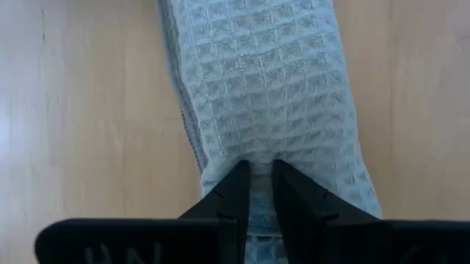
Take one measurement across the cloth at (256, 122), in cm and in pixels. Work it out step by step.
Actual size: about 7.3 cm
Opposite edges: (189, 138), (352, 100)
Size in the image = sqrt((352 - 189)^2 + (138 - 100)^2) = 167 px
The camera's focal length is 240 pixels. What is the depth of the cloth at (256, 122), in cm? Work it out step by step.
Distance from the camera = focal length * actual size / size in the image = 240 * 7.3 / 167 = 10.5 cm
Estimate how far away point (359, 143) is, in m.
0.099
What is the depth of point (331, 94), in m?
0.093
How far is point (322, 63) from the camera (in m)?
0.093
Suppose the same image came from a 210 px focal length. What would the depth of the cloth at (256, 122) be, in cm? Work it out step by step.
Distance from the camera = focal length * actual size / size in the image = 210 * 7.3 / 167 = 9.2 cm
